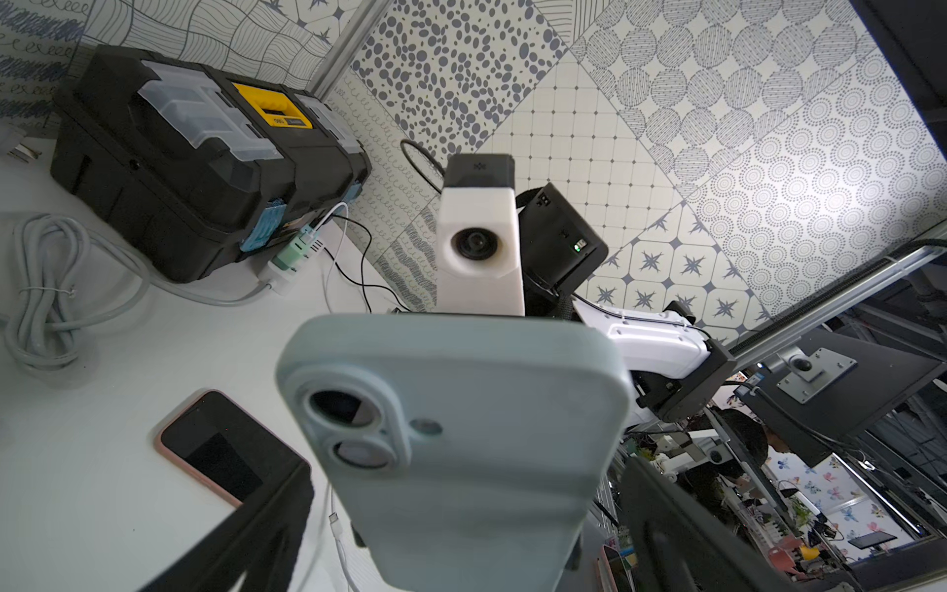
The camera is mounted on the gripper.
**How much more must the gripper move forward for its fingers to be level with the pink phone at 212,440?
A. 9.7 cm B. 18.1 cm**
B

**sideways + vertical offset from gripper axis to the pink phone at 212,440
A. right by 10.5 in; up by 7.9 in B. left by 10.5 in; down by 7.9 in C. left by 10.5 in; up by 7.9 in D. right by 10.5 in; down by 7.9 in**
B

